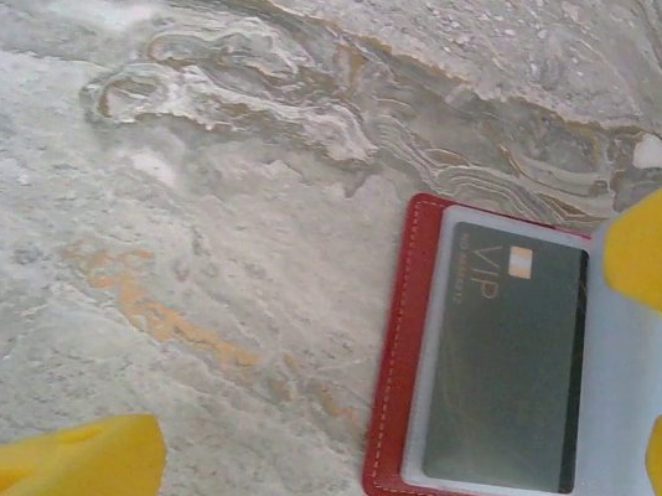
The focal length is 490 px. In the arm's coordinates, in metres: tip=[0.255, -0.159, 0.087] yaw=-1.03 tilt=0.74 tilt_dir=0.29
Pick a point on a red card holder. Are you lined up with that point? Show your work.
Red card holder: pixel (382, 479)
Spot straight below the gripper: (356, 422)
Error right in the picture ≈ 0.008 m
Error up in the picture ≈ -0.018 m
Picture right, in the arm's axes = (cos(yaw), sin(yaw)) = (cos(-1.03), sin(-1.03)) = (0.515, -0.857)
Picture up, in the arm's axes = (-sin(yaw), cos(yaw)) = (0.857, 0.515)
Move = error right × picture right + error up × picture up = 0.008 × (0.515, -0.857) + (-0.018) × (0.857, 0.515) = (-0.011, -0.016) m
Target = tip + move = (0.255, -0.159) + (-0.011, -0.016) = (0.244, -0.175) m
Length of the move = √((-0.011)² + (-0.016)²) = 0.019 m
Lined up (within 0.02 m)? 0.019 < 0.02, so yes
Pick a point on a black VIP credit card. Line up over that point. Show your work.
Black VIP credit card: pixel (503, 419)
Spot straight below the gripper: (356, 422)
Error right in the picture ≈ 0.047 m
Error up in the picture ≈ 0.001 m
Picture right, in the arm's axes = (cos(yaw), sin(yaw)) = (cos(-1.03), sin(-1.03)) = (0.515, -0.857)
Picture up, in the arm's axes = (-sin(yaw), cos(yaw)) = (0.857, 0.515)
Move = error right × picture right + error up × picture up = 0.047 × (0.515, -0.857) + 0.001 × (0.857, 0.515) = (0.025, -0.040) m
Target = tip + move = (0.255, -0.159) + (0.025, -0.040) = (0.280, -0.199) m
Length of the move = √(0.025² + (-0.040)²) = 0.047 m
Lined up before moving (within 0.02 m)? 0.047 ≥ 0.02, so no
